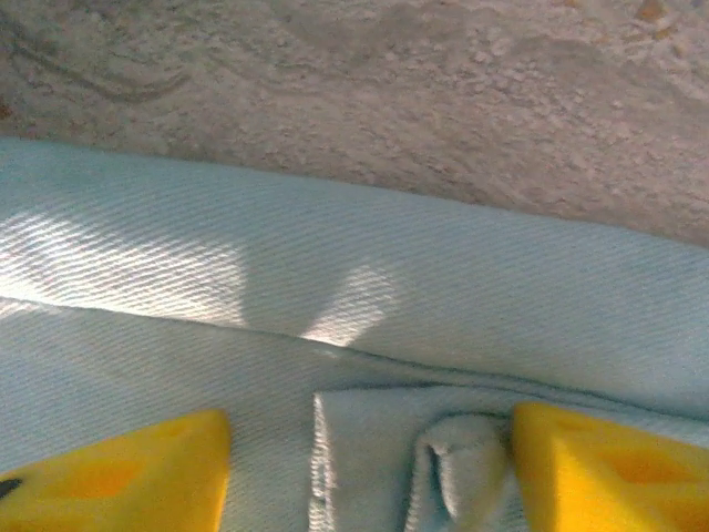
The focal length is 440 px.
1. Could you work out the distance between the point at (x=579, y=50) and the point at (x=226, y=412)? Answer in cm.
11.1 cm
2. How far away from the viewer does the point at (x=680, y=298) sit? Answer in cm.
8.8 cm
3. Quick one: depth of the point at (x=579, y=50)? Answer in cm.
9.5 cm
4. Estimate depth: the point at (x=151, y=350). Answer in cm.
9.3 cm
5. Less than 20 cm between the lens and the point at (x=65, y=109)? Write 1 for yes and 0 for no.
1
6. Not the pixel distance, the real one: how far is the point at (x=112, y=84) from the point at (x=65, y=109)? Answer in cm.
1.5 cm
